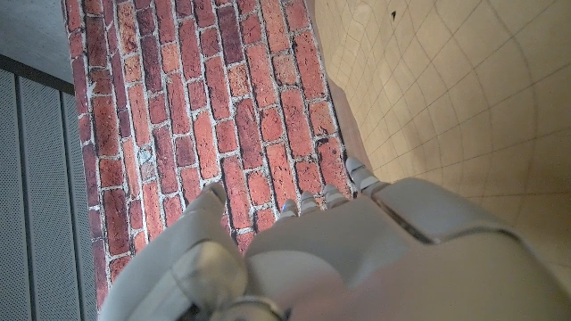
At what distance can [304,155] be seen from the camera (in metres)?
0.54

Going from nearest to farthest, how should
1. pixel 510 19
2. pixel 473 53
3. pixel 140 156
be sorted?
pixel 510 19
pixel 473 53
pixel 140 156

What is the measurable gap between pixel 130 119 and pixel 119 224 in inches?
12.05

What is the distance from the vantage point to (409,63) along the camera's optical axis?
182 mm

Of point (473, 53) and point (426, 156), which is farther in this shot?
point (426, 156)

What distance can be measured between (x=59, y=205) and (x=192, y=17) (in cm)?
127.1

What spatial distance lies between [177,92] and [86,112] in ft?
1.06

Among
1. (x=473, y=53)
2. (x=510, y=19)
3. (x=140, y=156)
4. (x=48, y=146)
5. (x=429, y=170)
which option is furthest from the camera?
(x=48, y=146)

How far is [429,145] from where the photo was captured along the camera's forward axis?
6.96 inches

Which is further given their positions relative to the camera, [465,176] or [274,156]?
[274,156]

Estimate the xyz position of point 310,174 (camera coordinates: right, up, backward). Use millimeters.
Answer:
(79, -22, -537)

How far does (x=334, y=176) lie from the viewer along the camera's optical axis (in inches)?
20.79

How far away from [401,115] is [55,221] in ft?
5.44

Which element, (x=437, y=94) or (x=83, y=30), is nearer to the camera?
(x=437, y=94)

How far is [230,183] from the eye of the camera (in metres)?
0.57

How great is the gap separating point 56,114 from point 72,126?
9.2 centimetres

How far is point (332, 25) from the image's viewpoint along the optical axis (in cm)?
33.1

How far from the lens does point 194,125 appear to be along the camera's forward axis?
60.0 cm

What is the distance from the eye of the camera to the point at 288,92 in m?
0.56

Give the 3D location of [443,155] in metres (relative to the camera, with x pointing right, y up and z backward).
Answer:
(0.131, 0.007, -0.160)

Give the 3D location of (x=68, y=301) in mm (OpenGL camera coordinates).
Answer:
(-1113, -657, -1041)

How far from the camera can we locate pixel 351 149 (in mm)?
468

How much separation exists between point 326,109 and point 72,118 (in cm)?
171.1
